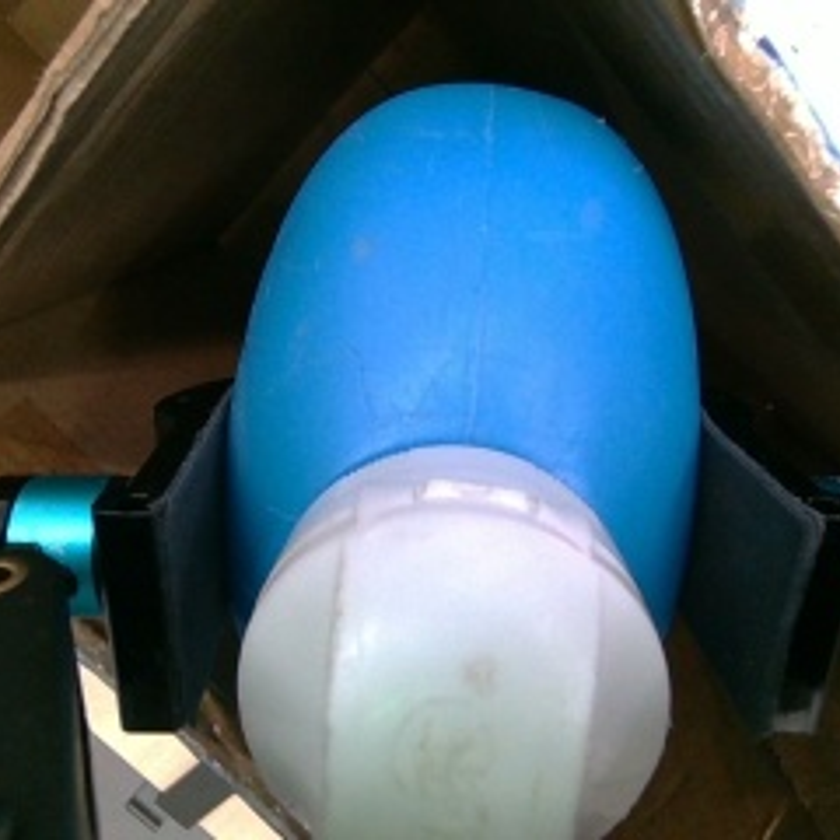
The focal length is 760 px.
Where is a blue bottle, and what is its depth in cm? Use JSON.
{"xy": [463, 414], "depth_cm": 8.1}
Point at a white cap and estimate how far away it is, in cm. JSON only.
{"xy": [456, 694], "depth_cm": 5.9}
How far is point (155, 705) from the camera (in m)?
0.081
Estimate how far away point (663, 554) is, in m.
0.090
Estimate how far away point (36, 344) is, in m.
0.119
